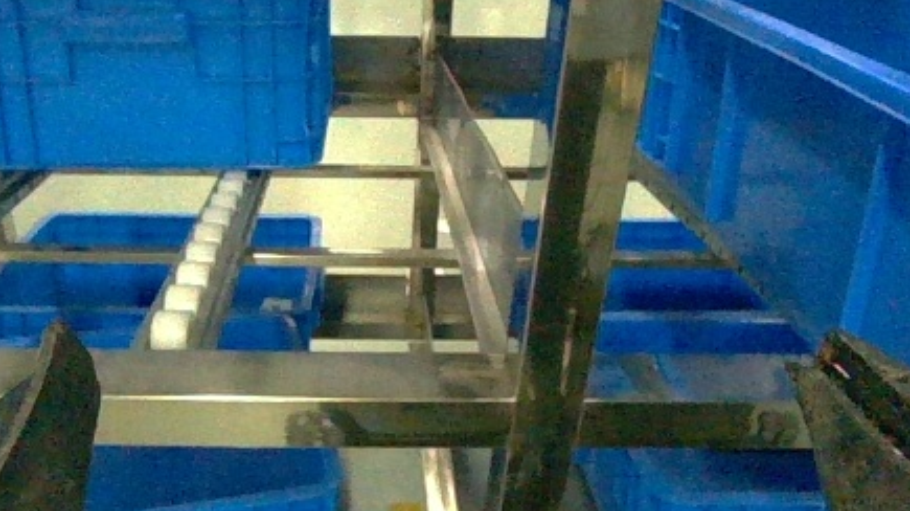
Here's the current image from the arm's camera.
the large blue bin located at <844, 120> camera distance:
45.0 centimeters.
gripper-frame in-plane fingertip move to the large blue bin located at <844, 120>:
23.7 centimeters to the right, then 12.9 centimeters down.
